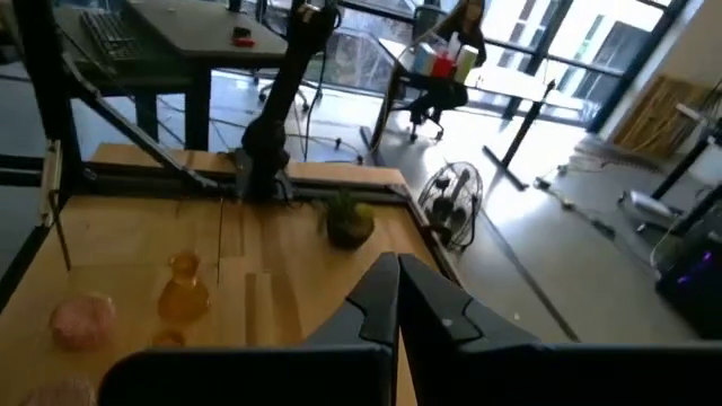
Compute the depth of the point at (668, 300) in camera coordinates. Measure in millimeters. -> Its depth is about 2497 millimeters.
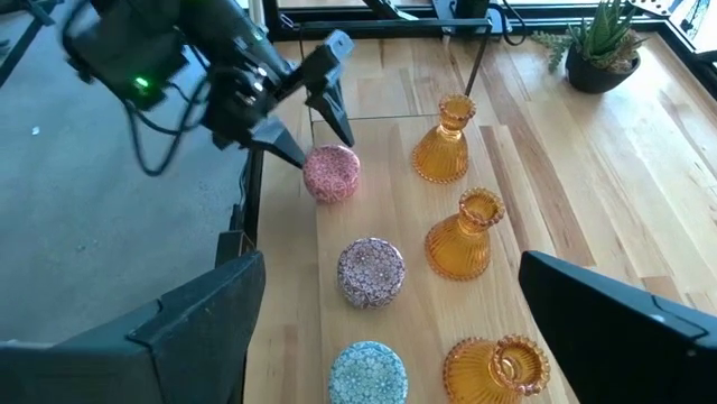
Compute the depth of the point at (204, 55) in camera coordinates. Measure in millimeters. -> Its depth is about 338 millimeters.
